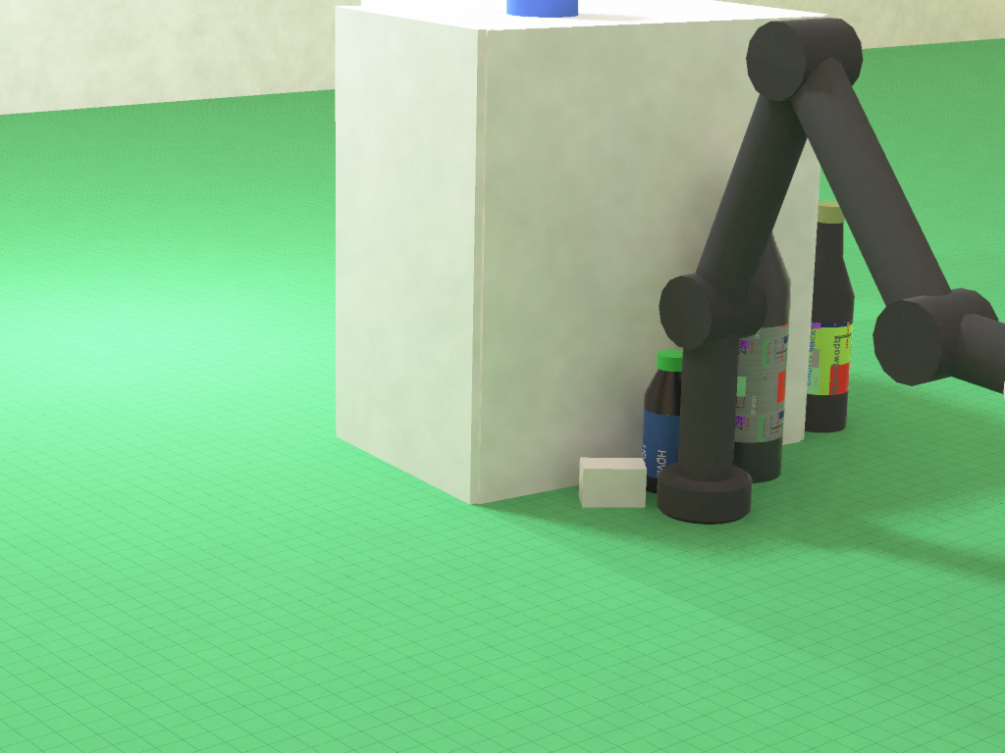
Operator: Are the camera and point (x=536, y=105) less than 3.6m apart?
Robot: yes
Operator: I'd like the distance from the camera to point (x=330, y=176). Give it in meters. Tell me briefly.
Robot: Approximately 3.52m.
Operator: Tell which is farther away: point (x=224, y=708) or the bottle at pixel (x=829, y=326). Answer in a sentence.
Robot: I'd go with the bottle at pixel (x=829, y=326).
